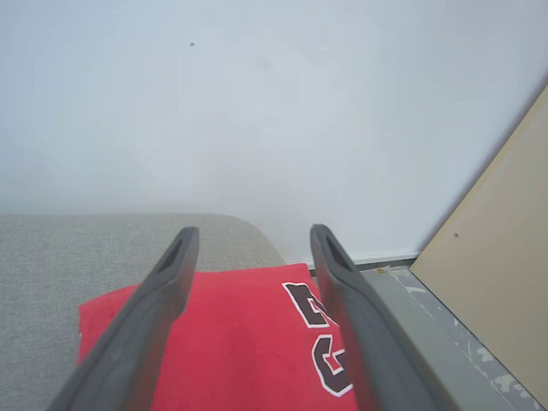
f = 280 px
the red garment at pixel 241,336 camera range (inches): 7
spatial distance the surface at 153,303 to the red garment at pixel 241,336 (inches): 5
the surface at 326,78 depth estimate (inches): 21
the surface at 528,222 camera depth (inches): 32
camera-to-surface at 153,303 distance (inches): 3
